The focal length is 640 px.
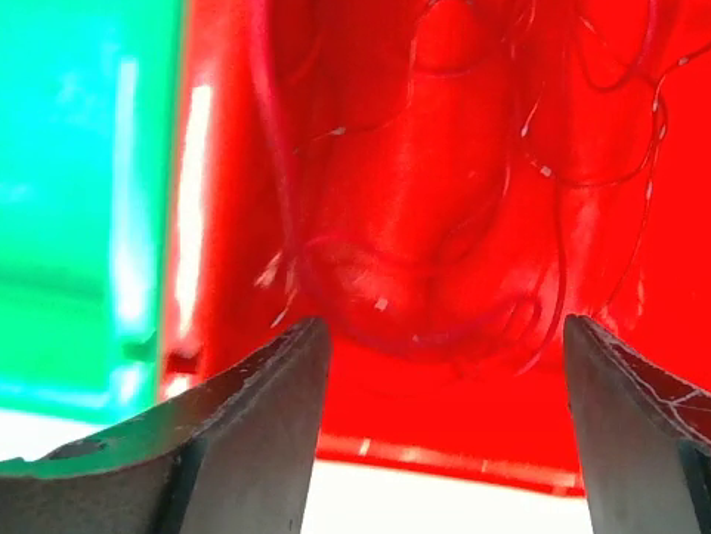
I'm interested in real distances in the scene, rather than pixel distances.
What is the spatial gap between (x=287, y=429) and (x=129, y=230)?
0.114m

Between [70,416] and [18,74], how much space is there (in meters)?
0.096

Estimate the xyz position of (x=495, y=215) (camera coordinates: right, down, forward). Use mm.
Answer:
(43, -16, 191)

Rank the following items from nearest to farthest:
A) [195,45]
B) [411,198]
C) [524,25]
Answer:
[195,45]
[524,25]
[411,198]

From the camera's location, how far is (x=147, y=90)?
0.627 ft

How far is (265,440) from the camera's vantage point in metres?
0.102

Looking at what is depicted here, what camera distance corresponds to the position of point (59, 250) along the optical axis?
0.210 m

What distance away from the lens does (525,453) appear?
0.182 meters

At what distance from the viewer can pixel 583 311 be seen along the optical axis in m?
0.197

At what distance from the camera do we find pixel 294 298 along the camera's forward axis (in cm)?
20.4

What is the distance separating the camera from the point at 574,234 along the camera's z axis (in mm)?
189

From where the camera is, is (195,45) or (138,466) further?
(195,45)

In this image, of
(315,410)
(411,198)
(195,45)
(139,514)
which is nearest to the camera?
(139,514)

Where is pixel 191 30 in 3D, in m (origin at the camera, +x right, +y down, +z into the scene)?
(-0.027, -0.039, 0.110)

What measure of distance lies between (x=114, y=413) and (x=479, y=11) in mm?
147

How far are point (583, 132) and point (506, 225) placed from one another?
36 mm

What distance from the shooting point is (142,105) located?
19.2 centimetres

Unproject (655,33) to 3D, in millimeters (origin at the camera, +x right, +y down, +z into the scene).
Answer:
(83, -65, 165)

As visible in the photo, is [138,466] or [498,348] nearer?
[138,466]

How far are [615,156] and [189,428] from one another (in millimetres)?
145

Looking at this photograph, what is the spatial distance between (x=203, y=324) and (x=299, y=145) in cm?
7.4

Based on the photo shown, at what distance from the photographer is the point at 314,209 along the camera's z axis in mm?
196

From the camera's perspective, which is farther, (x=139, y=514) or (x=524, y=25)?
(x=524, y=25)
